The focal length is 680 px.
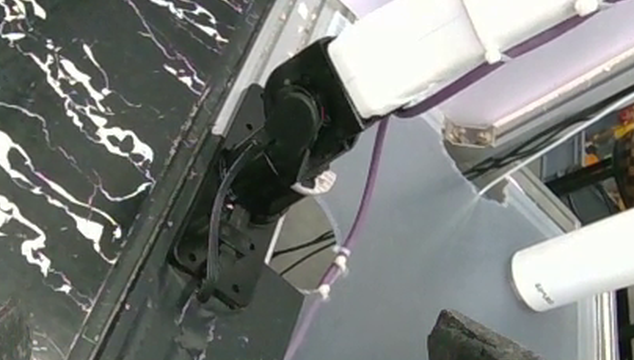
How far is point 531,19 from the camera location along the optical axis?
0.368 meters

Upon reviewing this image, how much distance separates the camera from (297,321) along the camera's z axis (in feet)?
1.687

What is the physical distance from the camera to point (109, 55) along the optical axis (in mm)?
497

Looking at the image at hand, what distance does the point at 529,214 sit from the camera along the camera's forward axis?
84.9cm

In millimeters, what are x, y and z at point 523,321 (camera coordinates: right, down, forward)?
(217, 151, 740)

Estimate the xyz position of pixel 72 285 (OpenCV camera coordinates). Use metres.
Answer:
(-0.150, 0.064, 0.399)

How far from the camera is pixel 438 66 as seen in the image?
0.400 meters

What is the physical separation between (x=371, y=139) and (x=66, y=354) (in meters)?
0.390

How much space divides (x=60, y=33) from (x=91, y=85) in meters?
0.043

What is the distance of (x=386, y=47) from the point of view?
414mm

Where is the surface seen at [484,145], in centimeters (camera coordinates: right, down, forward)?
(18.2, -3.6, 78.3)

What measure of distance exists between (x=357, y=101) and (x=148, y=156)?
0.157 m

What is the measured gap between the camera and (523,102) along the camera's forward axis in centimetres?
77.6

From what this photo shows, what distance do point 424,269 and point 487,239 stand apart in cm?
13.1

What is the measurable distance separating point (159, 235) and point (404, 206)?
0.290 metres

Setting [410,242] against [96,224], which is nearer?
[96,224]

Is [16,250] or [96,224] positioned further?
[96,224]

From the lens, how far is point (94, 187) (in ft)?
1.445

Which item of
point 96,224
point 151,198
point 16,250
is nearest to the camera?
point 16,250

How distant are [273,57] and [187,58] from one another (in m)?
0.106

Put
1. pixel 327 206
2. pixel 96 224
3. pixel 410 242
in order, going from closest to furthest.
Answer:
pixel 96 224 → pixel 327 206 → pixel 410 242

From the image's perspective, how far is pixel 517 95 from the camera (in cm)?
77.0

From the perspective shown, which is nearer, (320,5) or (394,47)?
(394,47)
